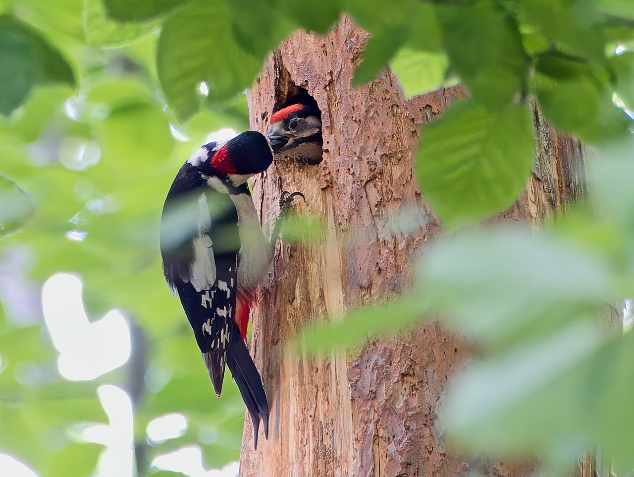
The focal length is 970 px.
[INFO] true distance the point at column 579, row 19 to the nest hole near column 292, row 98: 12.1 inches
[INFO] true distance the point at column 568, row 171 to the adult woodpecker near column 219, row 258: 8.8 inches
[INFO] true distance the point at column 139, row 4 to the point at column 248, row 245: 11.2 inches
[INFO] camera depth of the nest hole: 24.4 inches
[INFO] the point at column 579, row 19 camera depth: 13.0 inches
